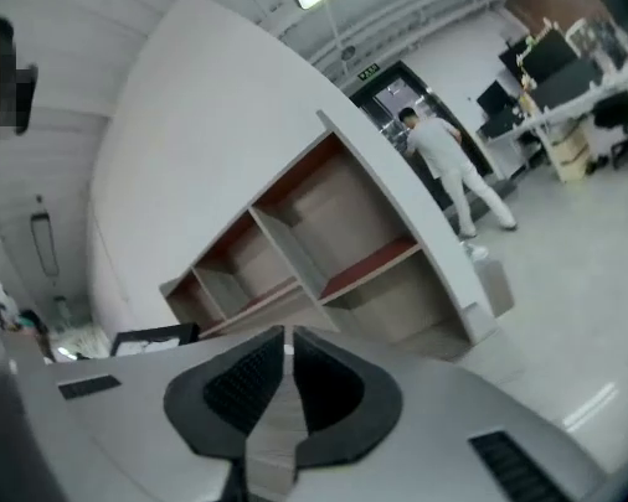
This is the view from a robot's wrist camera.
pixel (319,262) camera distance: 54.9 cm.
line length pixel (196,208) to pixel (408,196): 74.3 cm.
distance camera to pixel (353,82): 250.9 cm.
